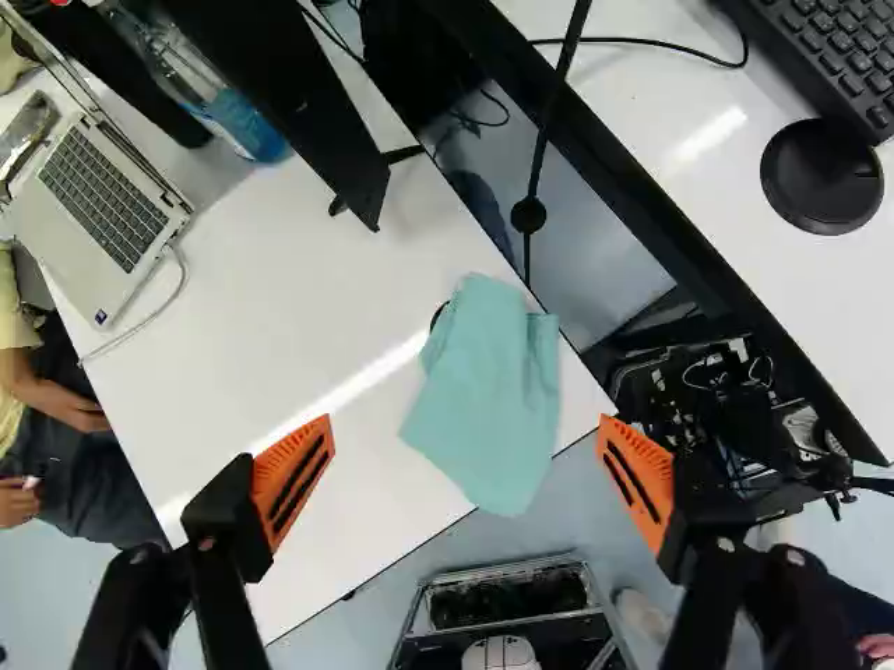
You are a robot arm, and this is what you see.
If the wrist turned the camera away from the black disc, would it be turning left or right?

left

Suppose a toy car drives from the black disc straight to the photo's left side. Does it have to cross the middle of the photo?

yes

